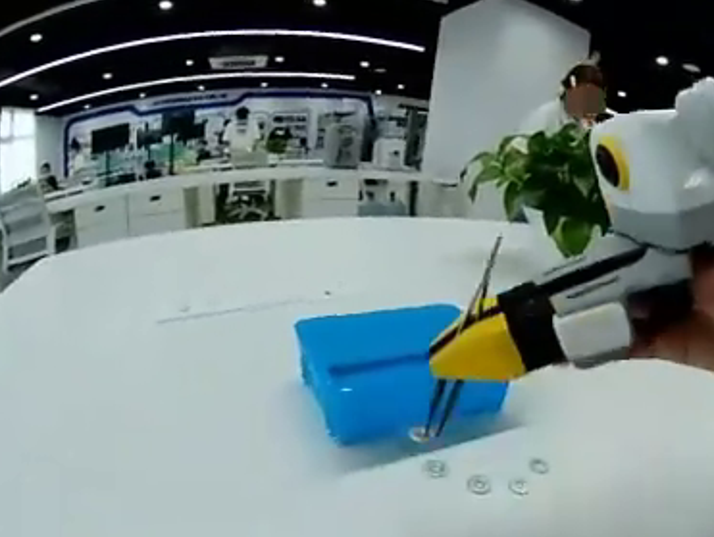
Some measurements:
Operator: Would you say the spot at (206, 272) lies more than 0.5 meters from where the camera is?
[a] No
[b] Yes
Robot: b
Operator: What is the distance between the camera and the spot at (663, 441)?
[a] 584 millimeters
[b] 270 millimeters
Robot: b
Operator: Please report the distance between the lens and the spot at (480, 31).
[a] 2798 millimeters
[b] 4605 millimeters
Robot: a
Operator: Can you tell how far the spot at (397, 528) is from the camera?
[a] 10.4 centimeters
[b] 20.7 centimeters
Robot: b
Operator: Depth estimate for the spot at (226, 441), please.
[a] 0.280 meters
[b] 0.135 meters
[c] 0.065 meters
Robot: a
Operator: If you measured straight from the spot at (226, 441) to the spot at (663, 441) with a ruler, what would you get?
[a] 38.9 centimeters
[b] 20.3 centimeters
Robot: a
